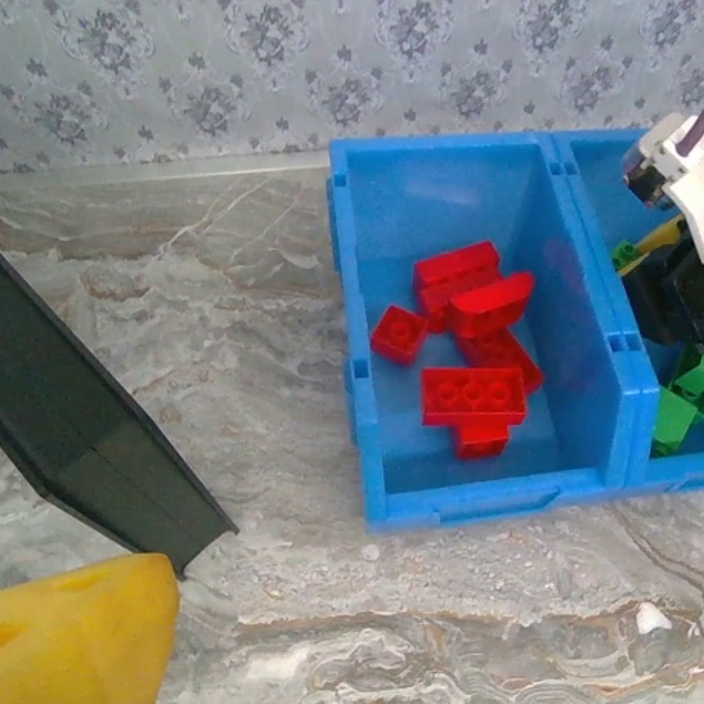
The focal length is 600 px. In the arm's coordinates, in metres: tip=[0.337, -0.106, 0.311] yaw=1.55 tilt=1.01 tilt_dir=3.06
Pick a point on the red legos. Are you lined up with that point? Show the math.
Red legos: at (474, 371)
Going straight down, the gripper lands at: (396, 691)
Error right in the image ≈ 0.040 m
Error up in the image ≈ 0.178 m
Image right, in the arm's axes = (cos(yaw), sin(yaw)) = (cos(1.55), sin(1.55)) = (0.021, 1.000)
Image up, in the arm's axes = (-sin(yaw), cos(yaw)) = (-1.000, 0.021)
Move = error right × image right + error up × image up = 0.040 × (0.021, 1.000) + 0.178 × (-1.000, 0.021) = (-0.177, 0.044) m
New position = tip + move = (0.337, -0.106) + (-0.177, 0.044) = (0.160, -0.062) m
Length of the move = √((-0.177)² + 0.044²) = 0.182 m
Lined up (within 0.02 m)? 0.182 ≥ 0.02, so no
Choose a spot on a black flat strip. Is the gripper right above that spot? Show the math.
Black flat strip: at (65, 422)
Going straight down, the gripper lands at: (396, 691)
Error right in the image ≈ -0.132 m
Error up in the image ≈ 0.077 m
Image right, in the arm's axes = (cos(yaw), sin(yaw)) = (cos(1.55), sin(1.55)) = (0.021, 1.000)
Image up, in the arm's axes = (-sin(yaw), cos(yaw)) = (-1.000, 0.021)
Move = error right × image right + error up × image up = -0.132 × (0.021, 1.000) + 0.077 × (-1.000, 0.021) = (-0.080, -0.130) m
New position = tip + move = (0.337, -0.106) + (-0.080, -0.130) = (0.257, -0.236) m
Length of the move = √((-0.080)² + (-0.130)²) = 0.153 m
Lined up (within 0.02 m)? 0.153 ≥ 0.02, so no
